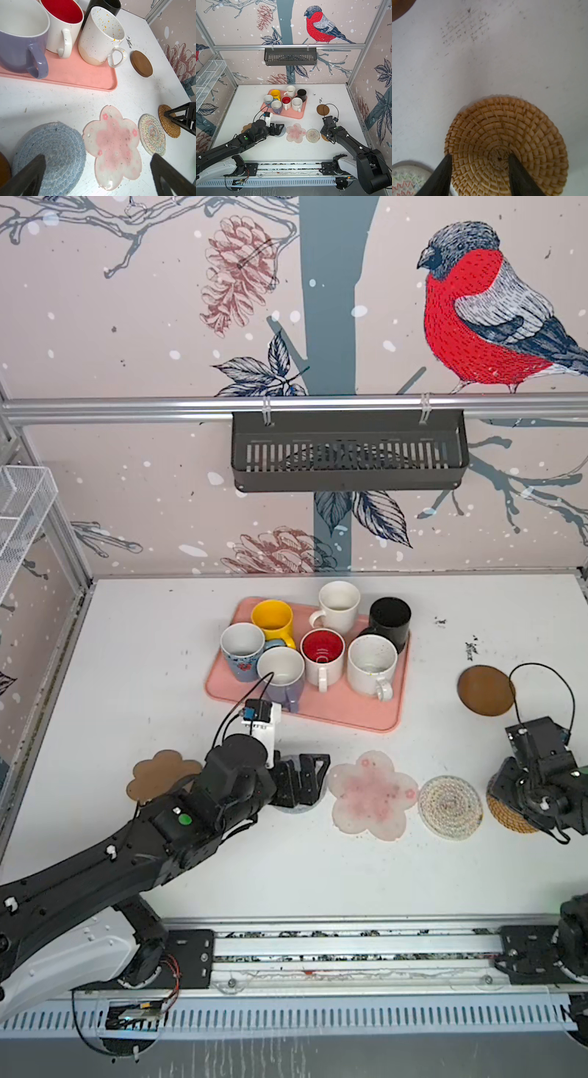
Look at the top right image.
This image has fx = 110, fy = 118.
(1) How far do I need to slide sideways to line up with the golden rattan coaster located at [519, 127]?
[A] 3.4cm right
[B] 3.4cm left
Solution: A
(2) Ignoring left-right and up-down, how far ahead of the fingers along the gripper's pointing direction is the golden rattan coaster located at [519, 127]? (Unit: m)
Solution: 0.010m
